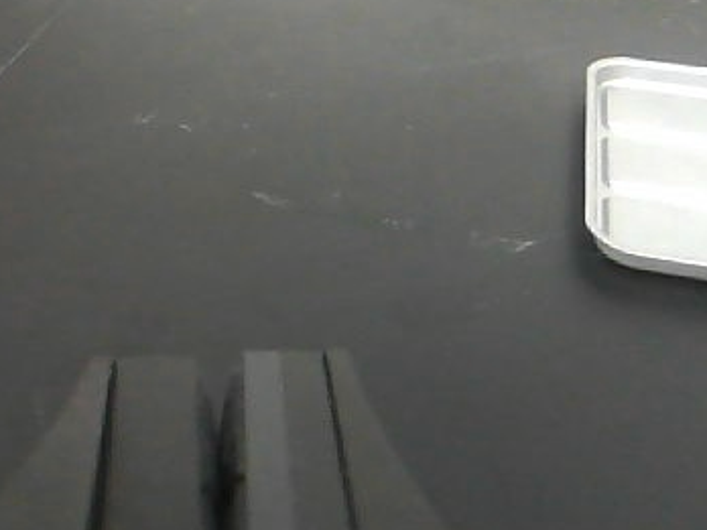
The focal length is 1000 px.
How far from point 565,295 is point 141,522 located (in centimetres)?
29.3

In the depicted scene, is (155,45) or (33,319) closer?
(33,319)

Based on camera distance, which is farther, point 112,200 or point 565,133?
point 565,133

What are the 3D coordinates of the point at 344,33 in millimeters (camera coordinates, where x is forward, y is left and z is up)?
(519, 4, 121)

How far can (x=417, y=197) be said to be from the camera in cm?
40.6

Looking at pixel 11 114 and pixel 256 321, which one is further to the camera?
pixel 11 114

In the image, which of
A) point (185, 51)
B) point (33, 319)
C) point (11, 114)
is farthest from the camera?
point (185, 51)

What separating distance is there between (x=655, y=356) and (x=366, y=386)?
0.310 ft

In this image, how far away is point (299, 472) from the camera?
9.4 centimetres

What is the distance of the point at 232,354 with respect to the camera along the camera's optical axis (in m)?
0.332

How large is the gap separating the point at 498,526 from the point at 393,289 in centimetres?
9.8

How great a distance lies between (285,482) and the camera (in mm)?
93

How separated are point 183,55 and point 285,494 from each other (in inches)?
16.74

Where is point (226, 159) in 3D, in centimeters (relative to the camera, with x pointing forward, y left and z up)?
(42.1, 5.3, 4.5)

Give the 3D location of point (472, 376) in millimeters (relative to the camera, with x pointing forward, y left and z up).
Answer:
(332, -37, -35)

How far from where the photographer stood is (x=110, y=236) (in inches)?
14.77

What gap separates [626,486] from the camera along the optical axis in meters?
0.305

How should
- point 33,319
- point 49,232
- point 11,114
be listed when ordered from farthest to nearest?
point 11,114 > point 49,232 > point 33,319

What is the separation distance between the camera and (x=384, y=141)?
17.23 inches

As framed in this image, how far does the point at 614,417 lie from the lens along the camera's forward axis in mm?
324

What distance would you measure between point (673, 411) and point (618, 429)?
0.020 meters

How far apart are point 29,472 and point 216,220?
0.984ft

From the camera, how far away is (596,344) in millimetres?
348
